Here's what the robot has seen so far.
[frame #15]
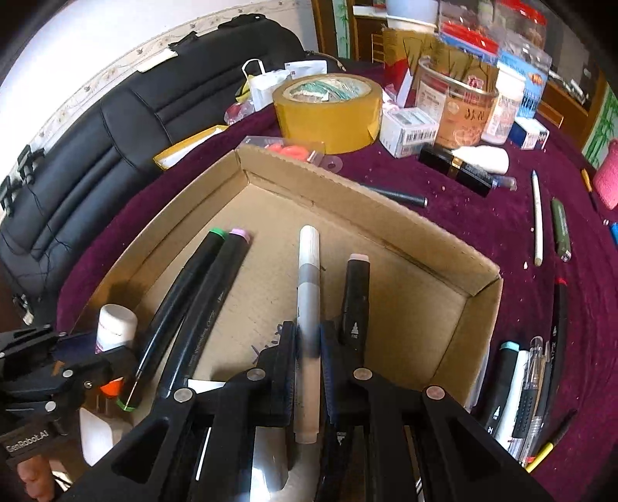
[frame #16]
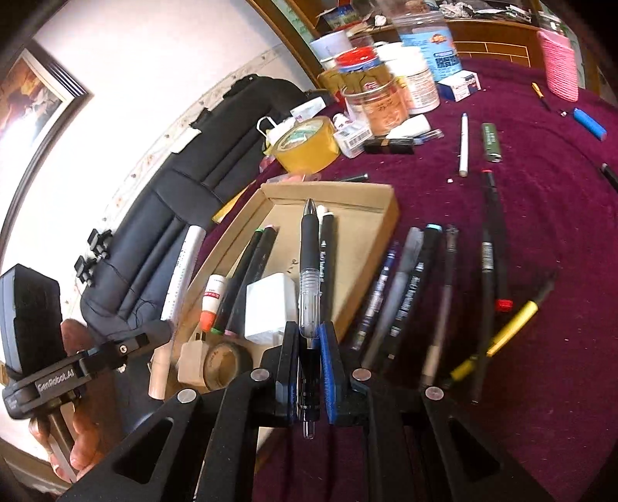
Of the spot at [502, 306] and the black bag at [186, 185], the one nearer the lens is the spot at [502, 306].
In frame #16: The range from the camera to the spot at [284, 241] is 290 millimeters.
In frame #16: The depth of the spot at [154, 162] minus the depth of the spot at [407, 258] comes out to 857 millimeters.
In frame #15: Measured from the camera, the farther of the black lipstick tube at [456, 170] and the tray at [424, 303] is the black lipstick tube.
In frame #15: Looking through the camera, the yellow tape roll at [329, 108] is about 166 millimeters away.
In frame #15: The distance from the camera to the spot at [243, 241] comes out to 151 millimeters.
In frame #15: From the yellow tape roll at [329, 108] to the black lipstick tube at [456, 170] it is 123 millimeters.
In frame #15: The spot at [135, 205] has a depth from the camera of 211 millimeters.
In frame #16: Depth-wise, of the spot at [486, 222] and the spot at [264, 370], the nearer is the spot at [264, 370].
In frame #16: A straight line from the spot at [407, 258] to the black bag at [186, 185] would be 1129 millimeters long.
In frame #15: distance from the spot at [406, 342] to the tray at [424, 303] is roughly 28 millimeters
